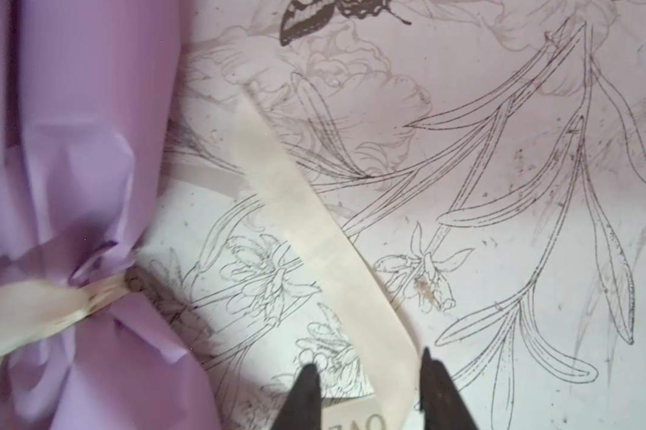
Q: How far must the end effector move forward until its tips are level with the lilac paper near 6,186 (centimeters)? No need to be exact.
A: Only counting the approach direction, the lilac paper near 6,186 is forward of the fingertip plane by 7 cm.
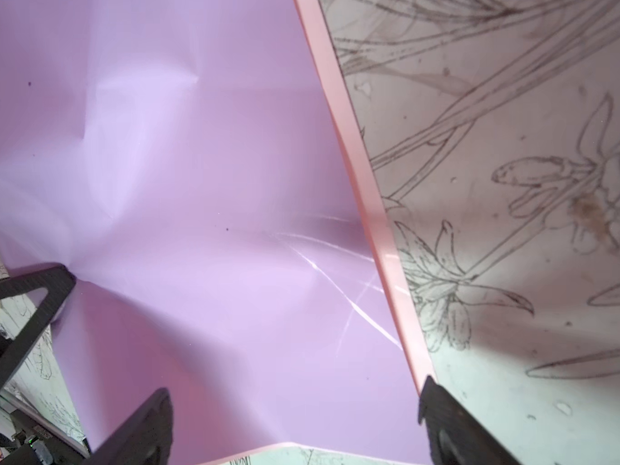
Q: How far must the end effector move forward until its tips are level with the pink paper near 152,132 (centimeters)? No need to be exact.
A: Only counting the approach direction, the pink paper near 152,132 is forward of the fingertip plane by 9 cm.
